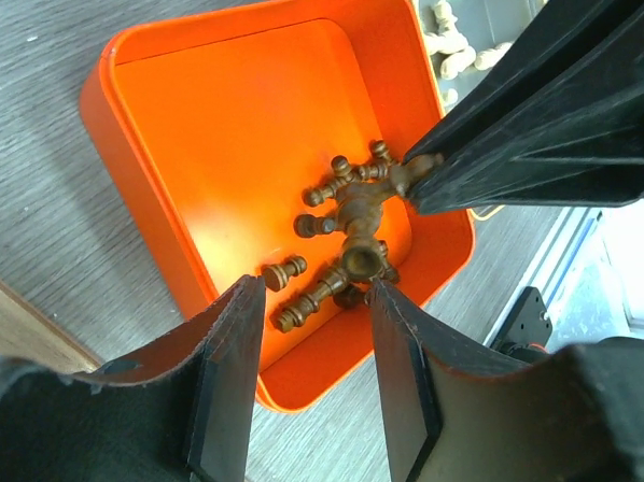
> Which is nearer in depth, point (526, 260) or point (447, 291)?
Point (447, 291)
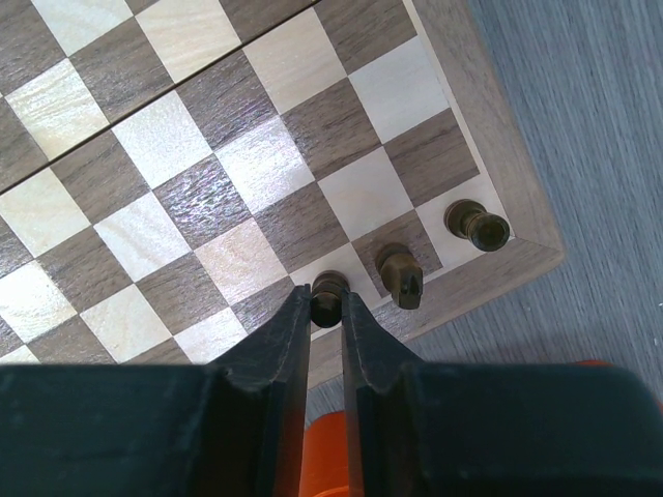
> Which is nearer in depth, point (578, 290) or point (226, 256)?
Point (226, 256)
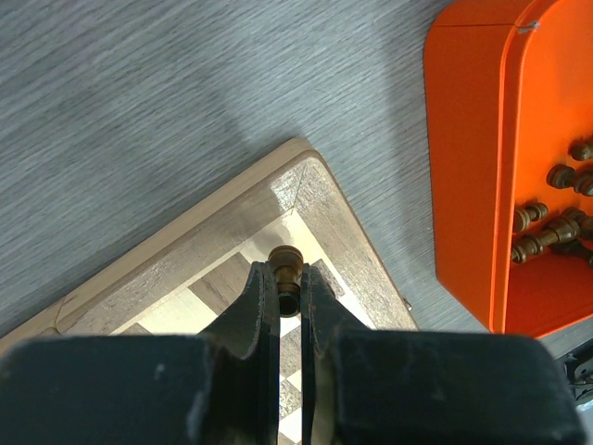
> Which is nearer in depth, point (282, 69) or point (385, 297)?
Point (282, 69)
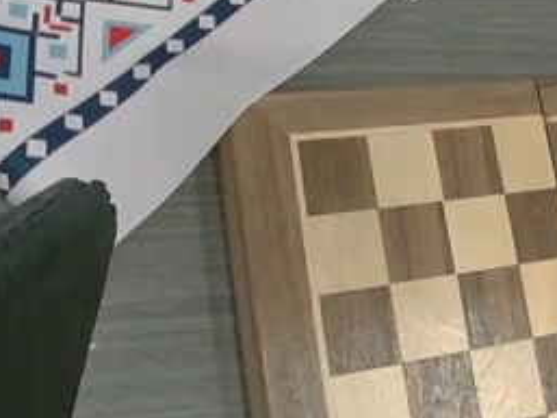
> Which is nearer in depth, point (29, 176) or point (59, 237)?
Point (59, 237)
